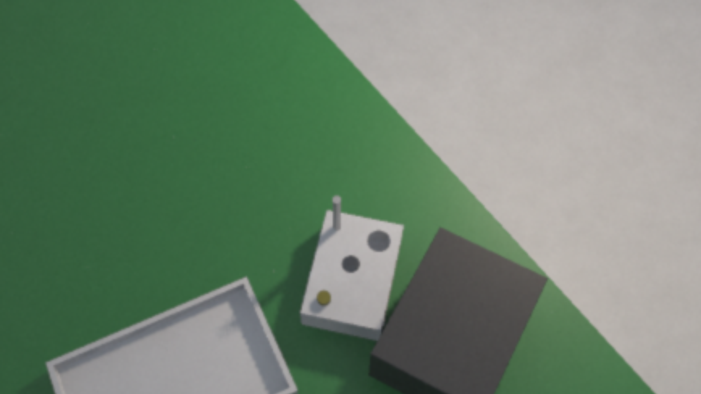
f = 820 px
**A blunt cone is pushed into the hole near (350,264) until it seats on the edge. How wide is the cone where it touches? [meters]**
0.019 m.

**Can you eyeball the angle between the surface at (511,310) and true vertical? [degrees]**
90°.

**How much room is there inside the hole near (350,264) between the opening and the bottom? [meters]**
0.026 m.

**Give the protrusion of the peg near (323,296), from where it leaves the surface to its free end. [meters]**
0.007 m.

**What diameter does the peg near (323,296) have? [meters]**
0.014 m.

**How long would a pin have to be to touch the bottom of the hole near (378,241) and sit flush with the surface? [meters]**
0.018 m.

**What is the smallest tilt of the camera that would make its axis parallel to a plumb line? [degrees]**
28°.

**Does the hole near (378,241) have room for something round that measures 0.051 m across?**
No.

